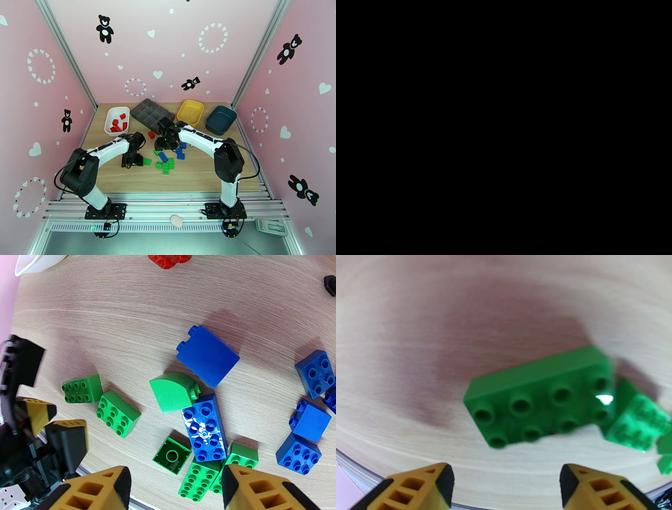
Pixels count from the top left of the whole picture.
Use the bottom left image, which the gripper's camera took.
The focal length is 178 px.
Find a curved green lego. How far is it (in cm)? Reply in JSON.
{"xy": [174, 391], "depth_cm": 14.4}
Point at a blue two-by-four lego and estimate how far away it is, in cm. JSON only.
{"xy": [203, 427], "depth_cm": 15.7}
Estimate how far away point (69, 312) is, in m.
0.201
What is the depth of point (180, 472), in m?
0.207
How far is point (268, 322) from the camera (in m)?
0.130
